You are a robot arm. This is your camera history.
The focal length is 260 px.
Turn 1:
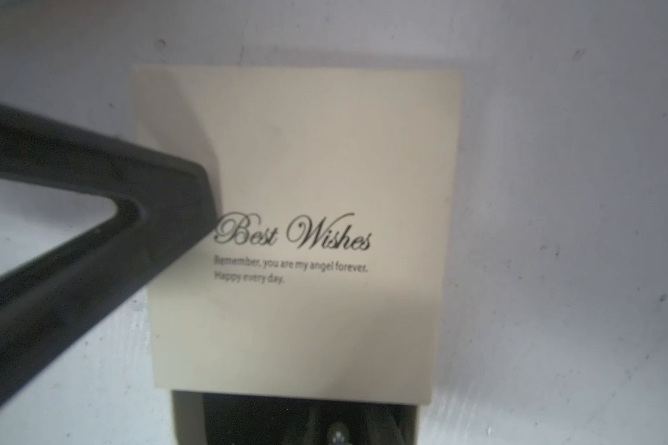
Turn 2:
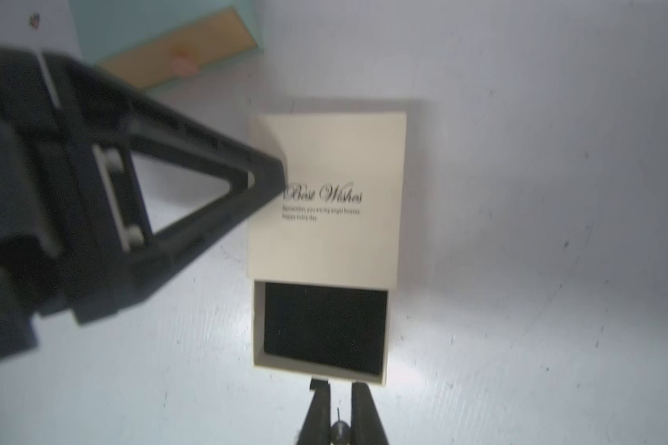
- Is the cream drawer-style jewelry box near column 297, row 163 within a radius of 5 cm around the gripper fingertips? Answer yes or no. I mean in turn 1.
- no
